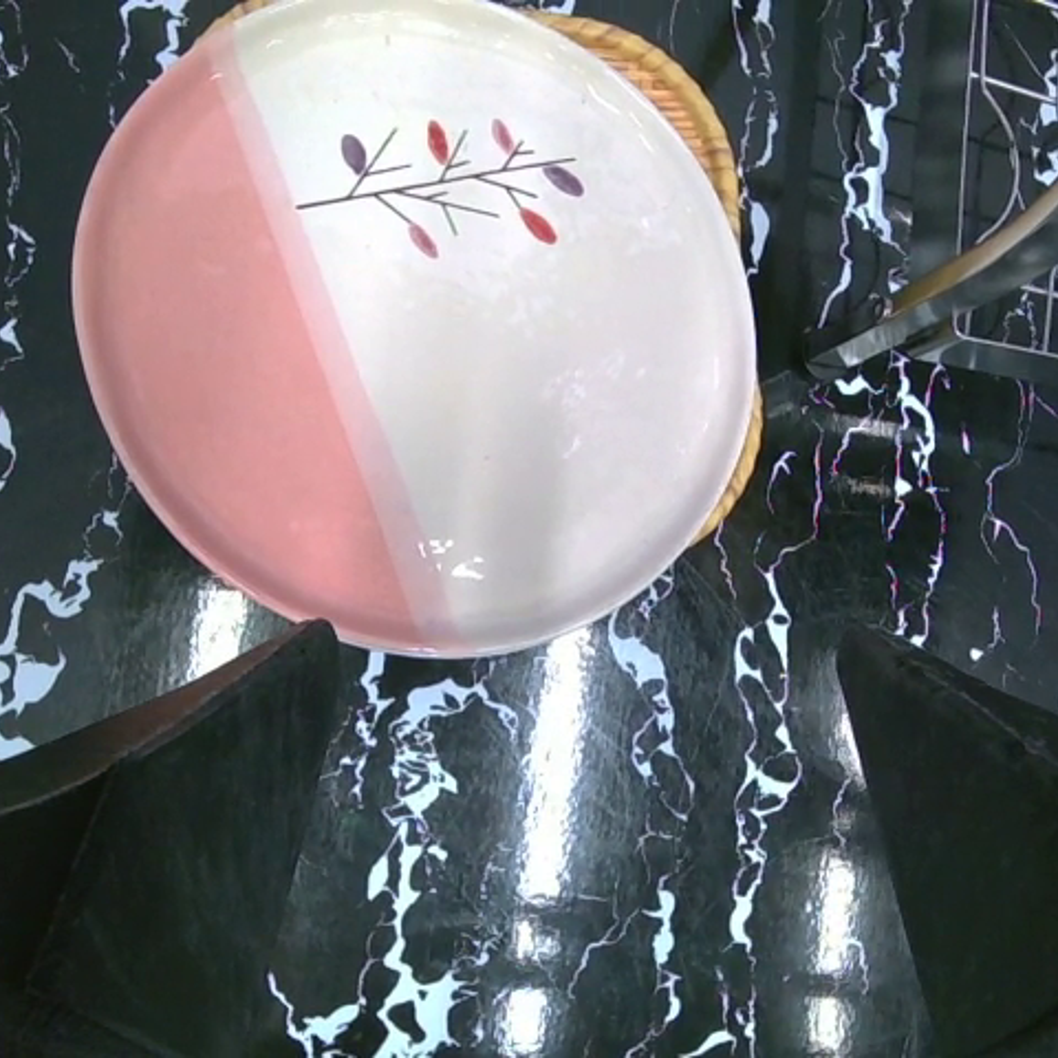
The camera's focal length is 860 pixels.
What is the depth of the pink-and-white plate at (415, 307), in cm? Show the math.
Physical size: about 20.5 cm
Edges: (78, 328), (752, 328)
Size in pixels = 752 - 78 = 674 px
Depth = focal length * physical size / size in pixels = 860 * 20.5 / 674 = 26.2 cm
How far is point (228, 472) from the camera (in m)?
0.244
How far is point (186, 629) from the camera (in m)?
0.303
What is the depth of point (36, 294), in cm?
29.6
